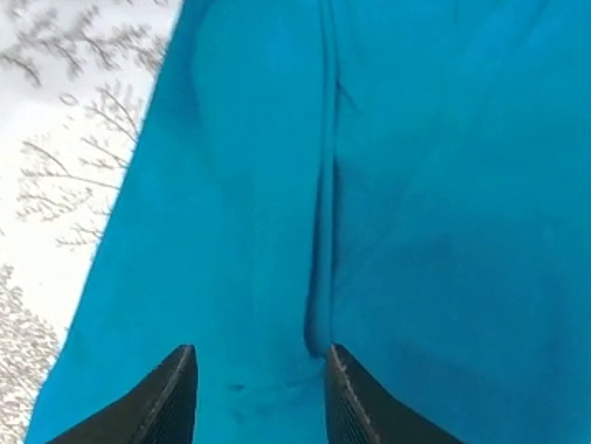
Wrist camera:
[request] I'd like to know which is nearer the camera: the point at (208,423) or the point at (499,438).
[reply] the point at (499,438)
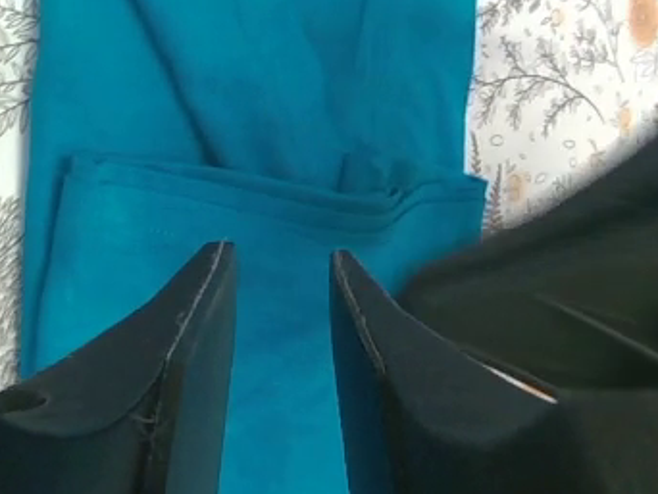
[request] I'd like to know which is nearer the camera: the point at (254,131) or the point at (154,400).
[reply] the point at (154,400)
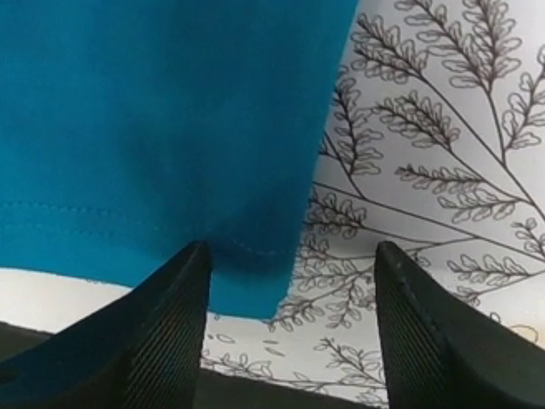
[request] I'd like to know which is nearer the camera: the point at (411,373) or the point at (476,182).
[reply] the point at (411,373)
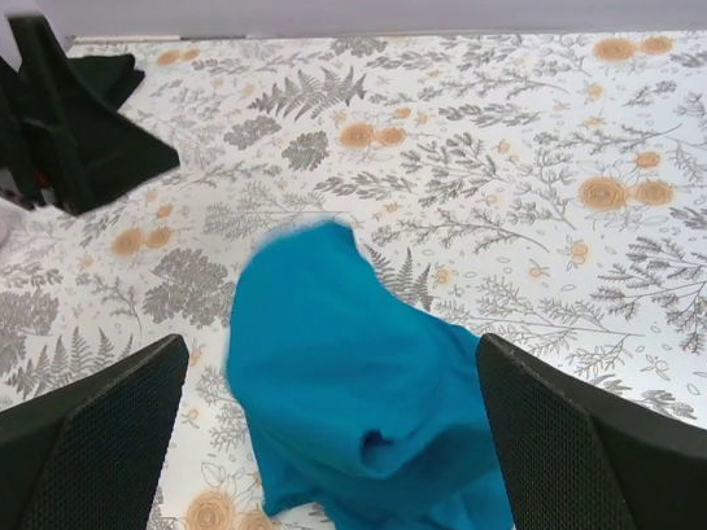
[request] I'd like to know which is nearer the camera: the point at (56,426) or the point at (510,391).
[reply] the point at (56,426)
